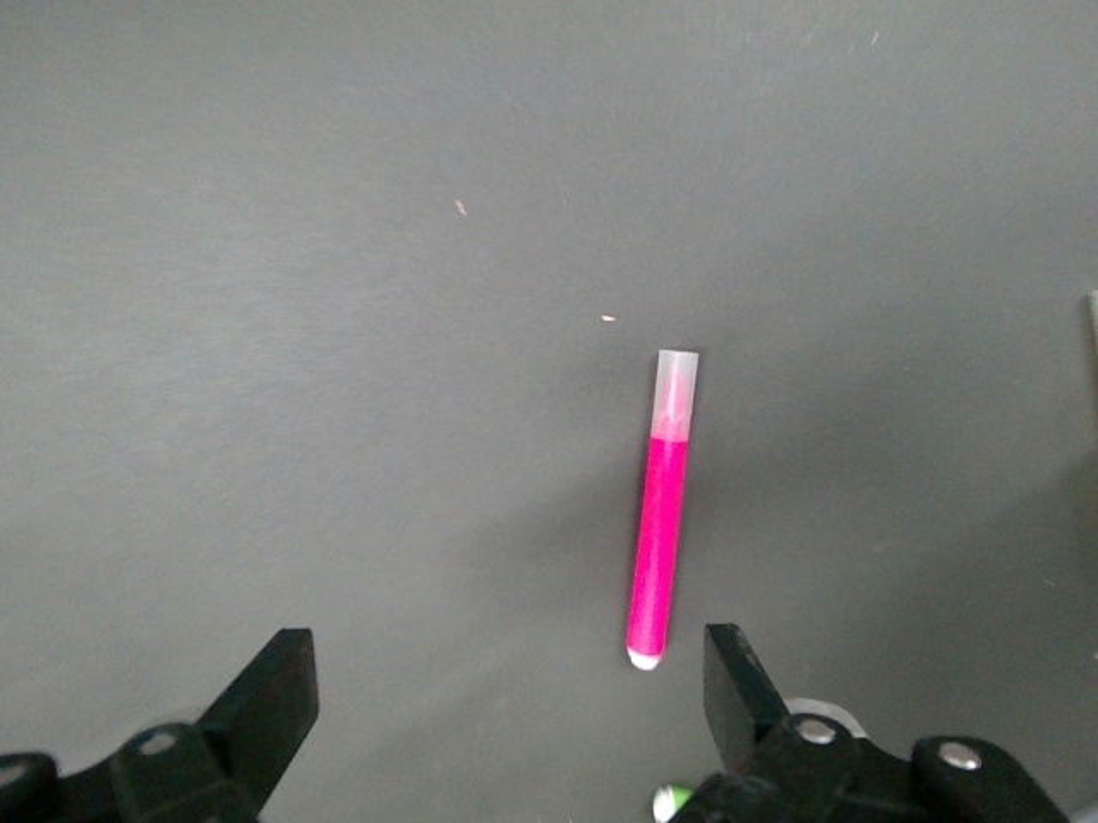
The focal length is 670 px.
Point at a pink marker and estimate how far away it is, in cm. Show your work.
Pixel: (661, 516)
Edge pixels: (643, 669), (678, 352)
Apparent size = sqrt((678 - 643)**2 + (669 - 352)**2) = 319 px
Physical size ~ 13.4 cm
Distance = focal length * physical size / apparent size = 670 * 13.4 / 319 = 28.1 cm
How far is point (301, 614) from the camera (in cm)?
28.1
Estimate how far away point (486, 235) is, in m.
0.263
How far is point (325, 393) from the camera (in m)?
0.269
